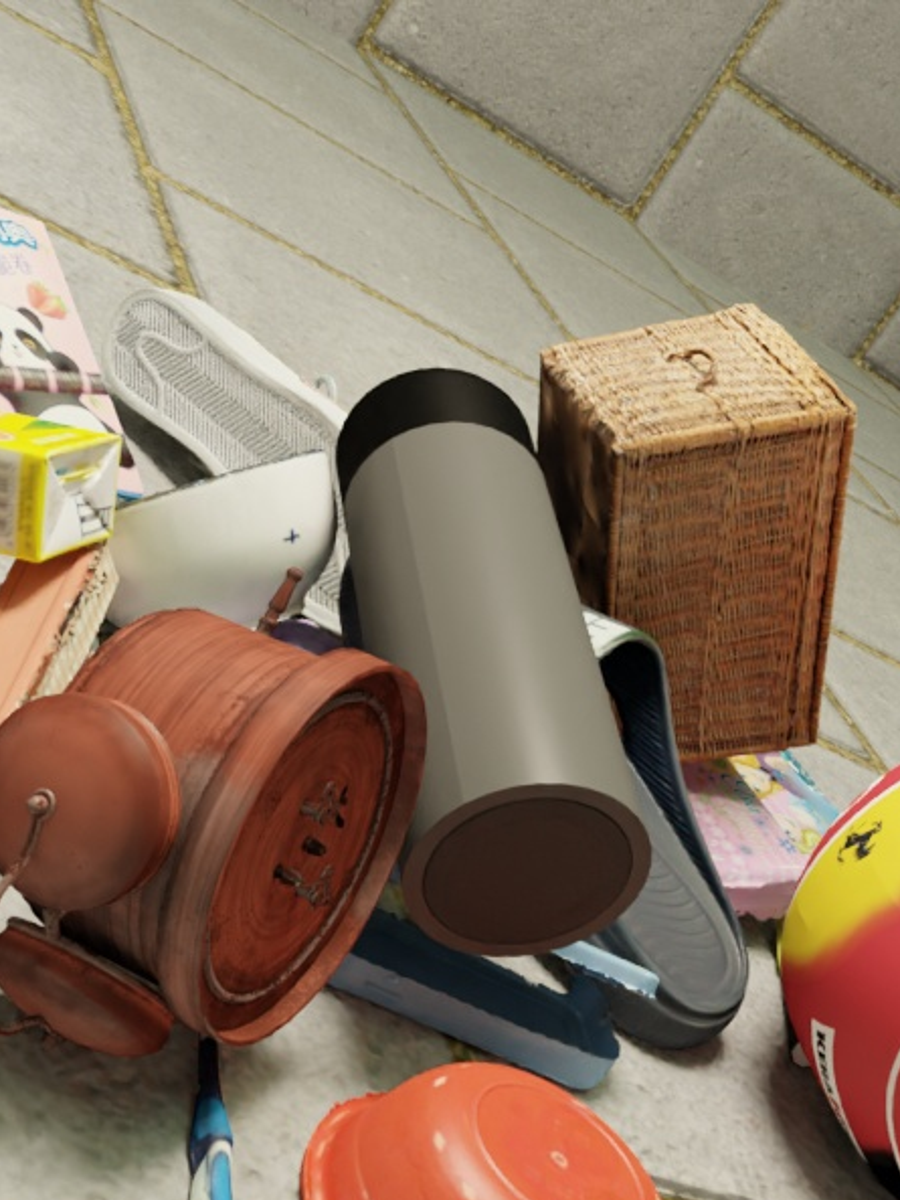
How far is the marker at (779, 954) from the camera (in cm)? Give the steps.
Edges: (778, 926), (799, 1067)
True size across the view ≈ 6.6 cm
Size in pixels = √((799 − 778)² + (1067 − 926)²) = 143 px
Focal length ≈ 1860 px
Distance = focal length × true size / size in pixels = 1860 × 6.6 / 143 = 85.8 cm
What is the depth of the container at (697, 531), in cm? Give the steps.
Edges: (703, 314), (703, 759)
True size across the view ≈ 20.8 cm
Size in pixels = 759 − 314 = 445 px
Distance = focal length × true size / size in pixels = 1860 × 20.8 / 445 = 86.9 cm
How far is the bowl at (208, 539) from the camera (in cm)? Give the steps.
Edges: (115, 581), (337, 526)
True size across the view ≈ 9.3 cm
Size in pixels = √((337 − 115)² + (581 − 526)²) = 229 px
Distance = focal length × true size / size in pixels = 1860 × 9.3 / 229 = 75.5 cm
